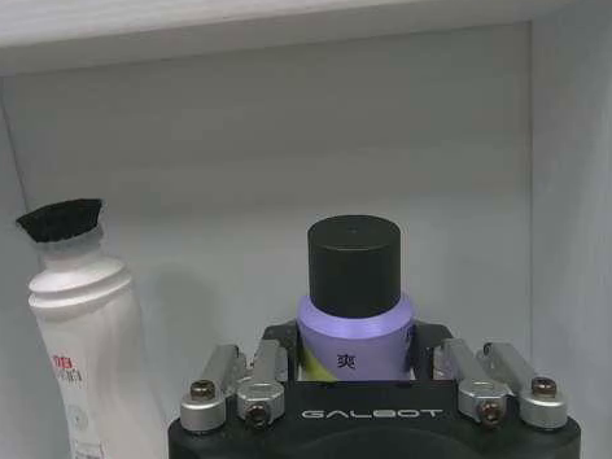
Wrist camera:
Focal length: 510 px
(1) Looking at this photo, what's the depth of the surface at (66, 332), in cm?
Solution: 20.3 cm
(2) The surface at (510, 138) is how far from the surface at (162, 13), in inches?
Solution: 6.9 in
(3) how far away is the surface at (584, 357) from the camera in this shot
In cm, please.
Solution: 21.2 cm
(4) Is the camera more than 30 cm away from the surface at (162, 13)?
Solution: No
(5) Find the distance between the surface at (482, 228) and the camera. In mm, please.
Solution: 266 mm
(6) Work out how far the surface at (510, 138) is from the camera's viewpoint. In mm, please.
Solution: 253 mm
